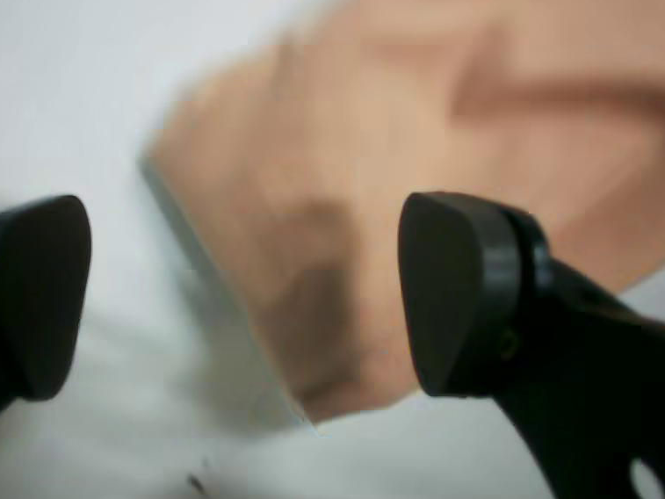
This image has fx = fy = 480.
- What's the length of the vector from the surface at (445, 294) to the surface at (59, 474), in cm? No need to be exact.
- around 22 centimeters
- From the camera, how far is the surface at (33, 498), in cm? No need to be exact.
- around 21 centimeters
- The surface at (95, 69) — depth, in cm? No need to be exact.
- around 19 centimeters
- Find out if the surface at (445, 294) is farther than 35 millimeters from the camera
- yep
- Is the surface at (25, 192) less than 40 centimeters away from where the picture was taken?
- yep
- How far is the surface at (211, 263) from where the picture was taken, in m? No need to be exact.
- around 0.20 meters
